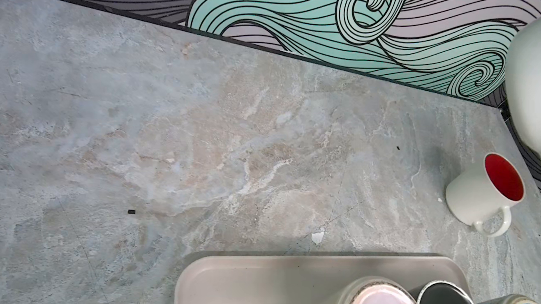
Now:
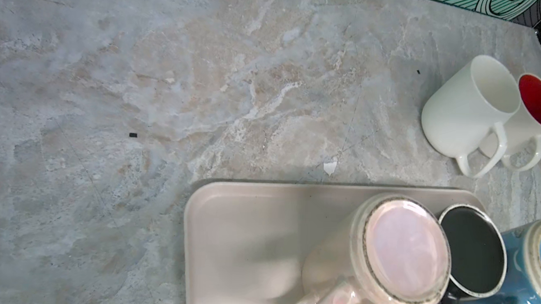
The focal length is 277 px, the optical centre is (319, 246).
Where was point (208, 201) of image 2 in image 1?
[198, 274]
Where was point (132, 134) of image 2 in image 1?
[131, 211]
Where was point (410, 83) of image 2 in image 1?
[390, 158]
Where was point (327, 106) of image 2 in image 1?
[315, 180]
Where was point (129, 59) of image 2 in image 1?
[134, 142]
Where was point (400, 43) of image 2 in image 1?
[381, 123]
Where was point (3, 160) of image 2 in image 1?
[3, 239]
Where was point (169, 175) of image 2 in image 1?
[163, 249]
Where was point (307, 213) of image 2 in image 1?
[295, 282]
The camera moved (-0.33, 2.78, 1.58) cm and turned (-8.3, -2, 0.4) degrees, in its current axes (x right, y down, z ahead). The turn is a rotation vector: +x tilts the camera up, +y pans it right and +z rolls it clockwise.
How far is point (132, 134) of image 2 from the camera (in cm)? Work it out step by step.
Same point in image 1: (131, 211)
Lens distortion: small, but non-square pixels can throw off triangulation
Estimated depth ≈ 26.7 cm
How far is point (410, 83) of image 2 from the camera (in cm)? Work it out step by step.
Same point in image 1: (390, 158)
Lens distortion: small, but non-square pixels can throw off triangulation
Estimated depth ≈ 42.9 cm
